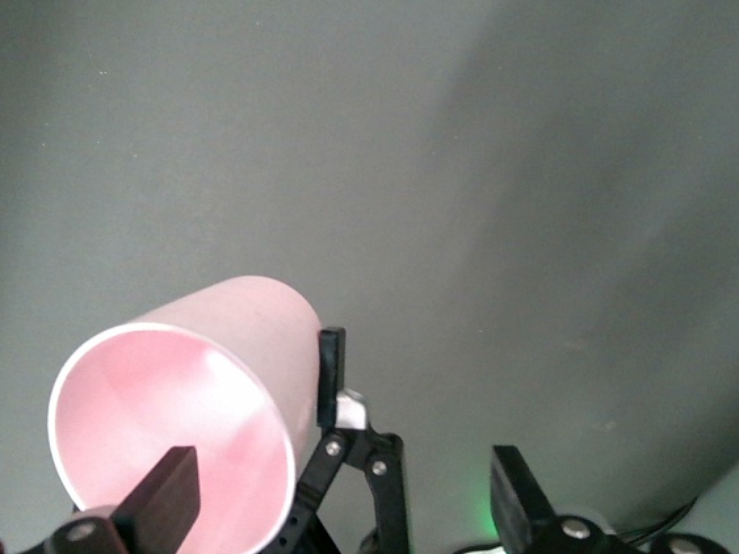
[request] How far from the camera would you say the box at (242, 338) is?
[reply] The camera can't see the box from here.
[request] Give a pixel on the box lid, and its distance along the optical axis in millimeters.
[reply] I can't see the box lid here.
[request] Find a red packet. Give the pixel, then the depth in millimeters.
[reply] No red packet in view, so I can't say.
